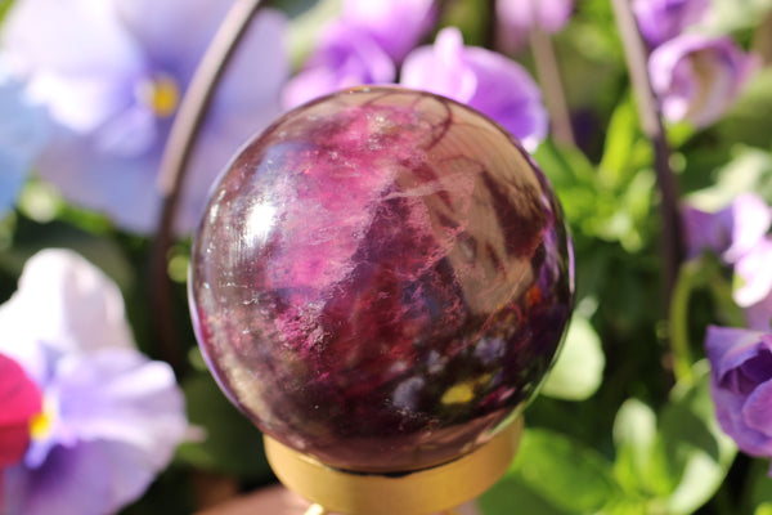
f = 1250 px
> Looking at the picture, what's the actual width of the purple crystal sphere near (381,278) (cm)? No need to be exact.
Maybe 6 centimetres.
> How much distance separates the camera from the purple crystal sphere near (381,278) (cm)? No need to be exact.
It's 19 centimetres away.
